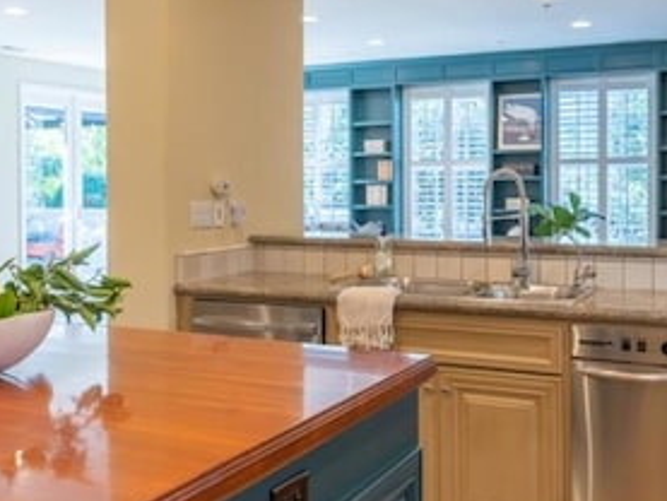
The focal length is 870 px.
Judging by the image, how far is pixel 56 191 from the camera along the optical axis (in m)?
9.21

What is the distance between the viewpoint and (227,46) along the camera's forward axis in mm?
3818

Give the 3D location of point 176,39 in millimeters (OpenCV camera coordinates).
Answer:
(-640, -862, 3492)

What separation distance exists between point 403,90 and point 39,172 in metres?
3.97

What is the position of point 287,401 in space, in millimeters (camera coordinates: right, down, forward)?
(-78, 249, 1475)

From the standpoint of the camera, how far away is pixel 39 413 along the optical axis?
140 cm

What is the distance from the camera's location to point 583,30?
296 inches

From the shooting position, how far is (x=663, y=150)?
833 centimetres

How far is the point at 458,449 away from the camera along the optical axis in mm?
3159

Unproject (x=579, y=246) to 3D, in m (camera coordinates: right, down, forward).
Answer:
(0.97, -0.02, 3.48)

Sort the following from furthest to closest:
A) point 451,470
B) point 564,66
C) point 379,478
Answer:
point 564,66 → point 451,470 → point 379,478

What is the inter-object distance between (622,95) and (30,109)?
5.94m

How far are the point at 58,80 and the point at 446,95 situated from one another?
163 inches

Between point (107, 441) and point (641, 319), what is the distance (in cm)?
205

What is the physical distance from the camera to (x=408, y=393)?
175 cm

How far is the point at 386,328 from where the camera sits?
3163 millimetres

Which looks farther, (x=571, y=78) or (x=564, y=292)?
(x=571, y=78)

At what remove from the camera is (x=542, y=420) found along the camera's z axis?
9.90 ft

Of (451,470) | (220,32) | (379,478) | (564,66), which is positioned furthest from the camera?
(564,66)

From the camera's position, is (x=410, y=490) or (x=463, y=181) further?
(x=463, y=181)

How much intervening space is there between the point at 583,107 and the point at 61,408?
7.91 m

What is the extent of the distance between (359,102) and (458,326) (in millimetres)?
6943
